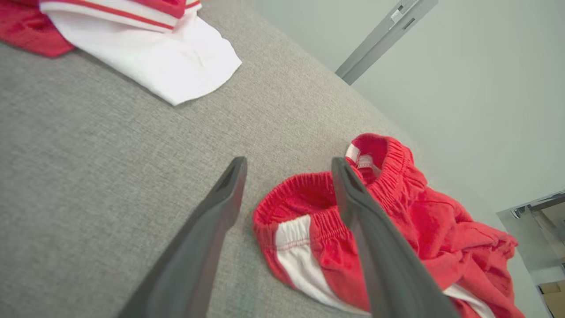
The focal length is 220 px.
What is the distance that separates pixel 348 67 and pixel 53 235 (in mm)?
731

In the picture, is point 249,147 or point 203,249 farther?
point 249,147

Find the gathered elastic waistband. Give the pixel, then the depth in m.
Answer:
(305, 187), 0.156 m

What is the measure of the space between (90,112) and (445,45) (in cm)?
77.7

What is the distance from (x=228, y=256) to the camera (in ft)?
0.426

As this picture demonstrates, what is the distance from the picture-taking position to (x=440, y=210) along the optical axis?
0.184 metres

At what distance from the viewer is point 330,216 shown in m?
0.134

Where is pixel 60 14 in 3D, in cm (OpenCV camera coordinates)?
(-13.9, -8.6, 12.5)

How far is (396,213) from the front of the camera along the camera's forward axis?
164 mm

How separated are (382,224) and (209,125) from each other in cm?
13.8

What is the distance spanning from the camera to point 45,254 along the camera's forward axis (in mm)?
91

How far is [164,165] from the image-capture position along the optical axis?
0.441 feet

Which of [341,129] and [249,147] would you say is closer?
[249,147]

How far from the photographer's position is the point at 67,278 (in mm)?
92

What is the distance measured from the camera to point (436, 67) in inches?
24.57

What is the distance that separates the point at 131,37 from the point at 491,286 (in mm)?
389

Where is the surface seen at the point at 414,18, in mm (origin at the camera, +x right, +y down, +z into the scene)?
(350, -354, 556)

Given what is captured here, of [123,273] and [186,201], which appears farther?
[186,201]
